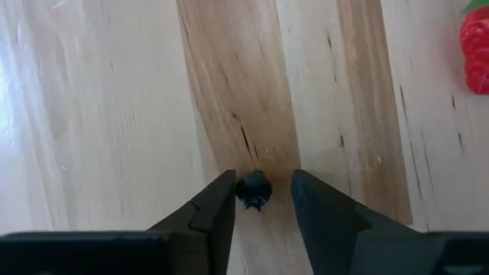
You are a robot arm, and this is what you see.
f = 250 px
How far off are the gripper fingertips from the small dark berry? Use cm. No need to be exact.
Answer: I'd put it at 1 centimeter.
